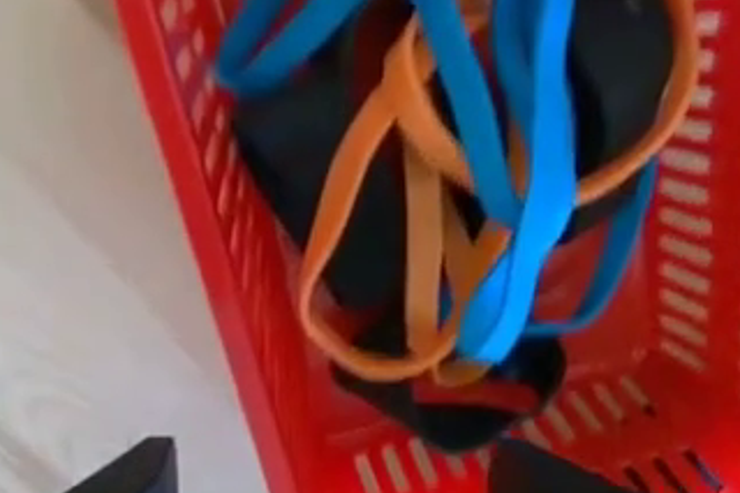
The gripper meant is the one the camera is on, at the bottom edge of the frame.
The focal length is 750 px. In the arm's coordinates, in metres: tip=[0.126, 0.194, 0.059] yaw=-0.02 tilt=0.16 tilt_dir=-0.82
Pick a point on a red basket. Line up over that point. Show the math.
Red basket: pixel (715, 406)
Going straight down, the gripper lands at: (301, 336)
Error right in the image ≈ 0.099 m
Error up in the image ≈ -0.025 m
Image right, in the arm's axes = (cos(yaw), sin(yaw)) = (cos(-0.02), sin(-0.02)) = (1.000, -0.020)
Image up, in the arm's axes = (-sin(yaw), cos(yaw)) = (0.020, 1.000)
Move = error right * image right + error up * image up = 0.099 * (1.000, -0.020) + (-0.025) * (0.020, 1.000) = (0.099, -0.027) m
New position = tip + move = (0.126, 0.194) + (0.099, -0.027) = (0.225, 0.167) m
Distance to move = sqrt(0.099^2 + (-0.027)^2) = 0.103 m
Lined up before moving (within 0.02 m)? 0.103 >= 0.02, so no
